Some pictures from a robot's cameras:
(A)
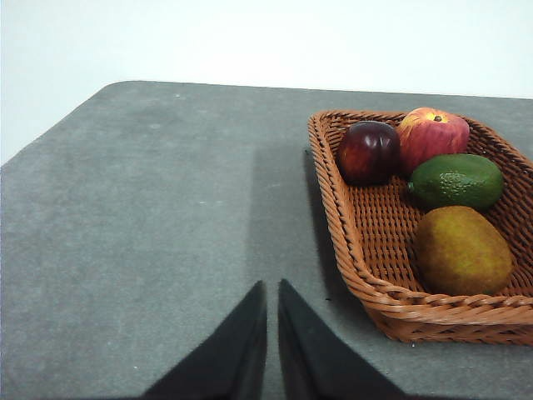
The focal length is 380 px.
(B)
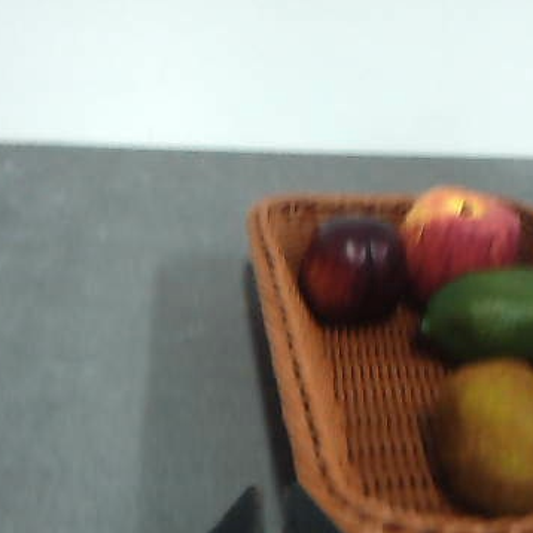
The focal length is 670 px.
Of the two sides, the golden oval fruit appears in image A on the right.
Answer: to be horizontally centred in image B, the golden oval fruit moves left.
